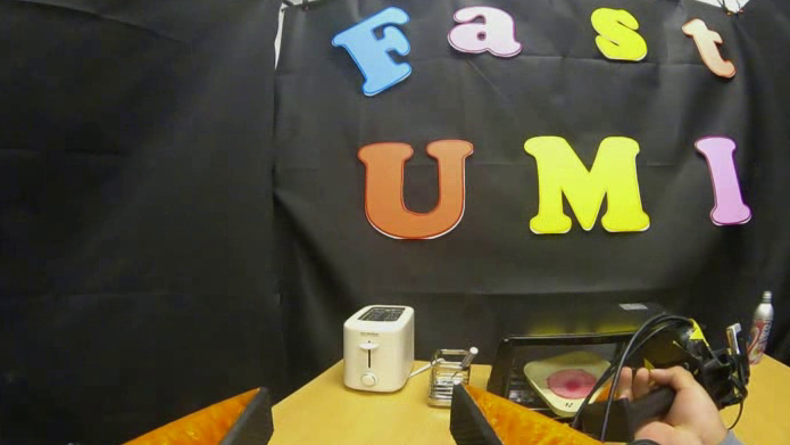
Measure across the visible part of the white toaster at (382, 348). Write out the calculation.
True span: about 12.7 cm
Opposite edges: (343, 348), (413, 348)
Span in pixels = 413 - 343 = 70 px
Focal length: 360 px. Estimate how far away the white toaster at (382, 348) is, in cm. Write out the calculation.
Depth = focal length * true span / span in pixels = 360 * 12.7 / 70 = 65.3 cm
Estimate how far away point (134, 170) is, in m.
0.653
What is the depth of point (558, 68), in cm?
86.2
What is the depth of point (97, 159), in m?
0.576
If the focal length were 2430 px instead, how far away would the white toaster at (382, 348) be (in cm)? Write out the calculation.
Depth = focal length * true span / span in pixels = 2430 * 12.7 / 70 = 440.9 cm
